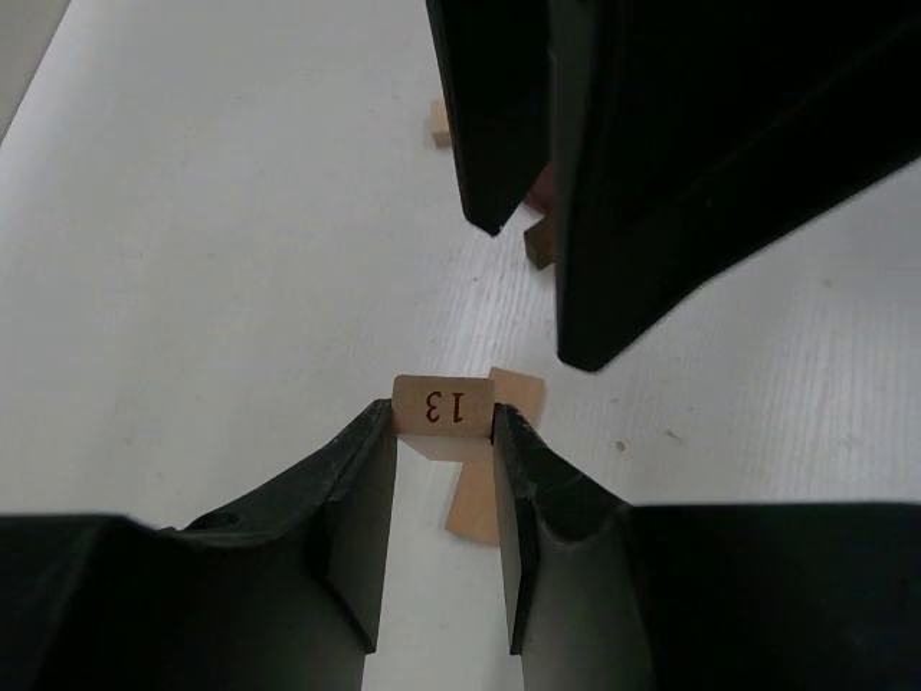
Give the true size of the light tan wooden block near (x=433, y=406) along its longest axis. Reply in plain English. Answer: Somewhere around 1.0in.
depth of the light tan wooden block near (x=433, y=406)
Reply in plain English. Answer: The camera is 5.4in from the light tan wooden block near (x=433, y=406).
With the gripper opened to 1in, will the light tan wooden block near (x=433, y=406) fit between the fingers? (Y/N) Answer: Y
